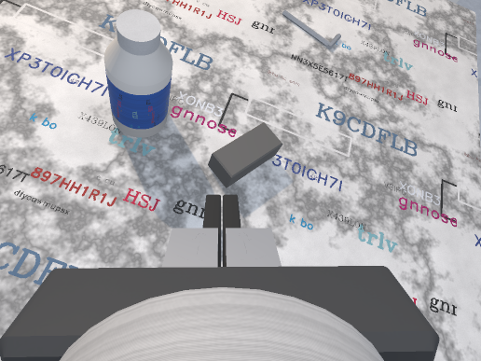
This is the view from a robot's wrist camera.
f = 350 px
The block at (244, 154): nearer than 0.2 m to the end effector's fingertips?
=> Yes.
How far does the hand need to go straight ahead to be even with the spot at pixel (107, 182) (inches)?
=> 5.2
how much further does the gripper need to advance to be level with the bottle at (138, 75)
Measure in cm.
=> 11.4
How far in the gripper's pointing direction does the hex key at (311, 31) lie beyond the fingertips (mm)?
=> 314
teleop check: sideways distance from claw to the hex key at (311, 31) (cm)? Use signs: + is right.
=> 11.3
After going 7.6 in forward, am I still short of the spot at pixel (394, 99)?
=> Yes.
